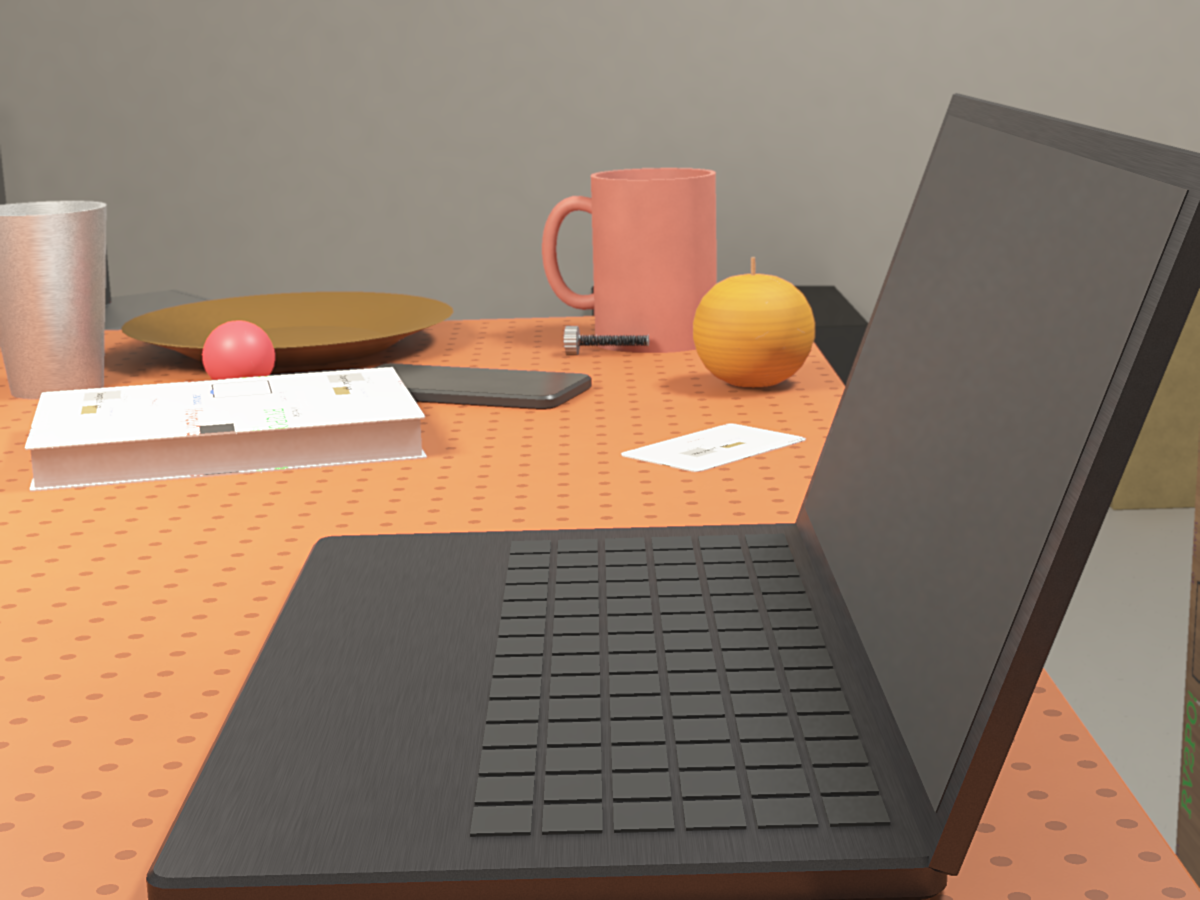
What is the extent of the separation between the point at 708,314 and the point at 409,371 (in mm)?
191

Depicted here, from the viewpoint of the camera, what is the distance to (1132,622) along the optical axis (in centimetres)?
326.8

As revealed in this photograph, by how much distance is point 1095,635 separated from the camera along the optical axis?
320.8cm

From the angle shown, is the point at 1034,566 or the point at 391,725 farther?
the point at 391,725

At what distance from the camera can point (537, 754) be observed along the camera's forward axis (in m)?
0.52

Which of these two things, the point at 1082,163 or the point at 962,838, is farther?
the point at 1082,163

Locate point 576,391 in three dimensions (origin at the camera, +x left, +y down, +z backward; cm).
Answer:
(1.4, -3.4, -104.4)

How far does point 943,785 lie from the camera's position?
45.7cm

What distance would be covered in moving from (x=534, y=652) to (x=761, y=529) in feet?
0.54

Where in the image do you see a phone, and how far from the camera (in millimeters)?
(490, 386), 1043 millimeters

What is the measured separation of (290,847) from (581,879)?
0.08 meters

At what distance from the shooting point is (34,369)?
1.07 m

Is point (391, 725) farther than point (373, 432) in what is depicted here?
No

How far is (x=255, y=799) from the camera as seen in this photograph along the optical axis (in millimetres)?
496

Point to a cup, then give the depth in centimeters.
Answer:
(52, 296), 106.1 centimeters

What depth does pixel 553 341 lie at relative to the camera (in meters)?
1.22

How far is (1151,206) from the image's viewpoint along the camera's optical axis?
43.9 cm

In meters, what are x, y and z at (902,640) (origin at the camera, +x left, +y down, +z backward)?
(-0.091, 0.057, -0.534)

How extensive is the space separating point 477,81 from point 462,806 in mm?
3714
